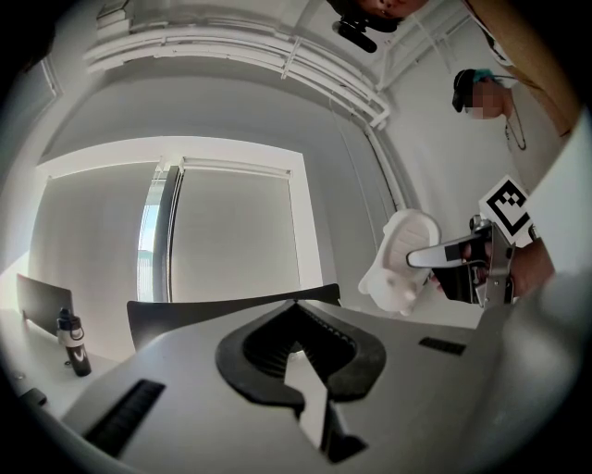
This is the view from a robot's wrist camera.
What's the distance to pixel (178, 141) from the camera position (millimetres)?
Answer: 532 mm
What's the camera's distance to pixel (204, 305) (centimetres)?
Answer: 36.1 cm
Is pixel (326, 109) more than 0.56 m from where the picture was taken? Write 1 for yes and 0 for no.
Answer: 1
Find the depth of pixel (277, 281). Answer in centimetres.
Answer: 75.8 cm
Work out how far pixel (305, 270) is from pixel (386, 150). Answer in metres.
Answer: 1.965 m
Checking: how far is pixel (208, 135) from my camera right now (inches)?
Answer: 23.1 in
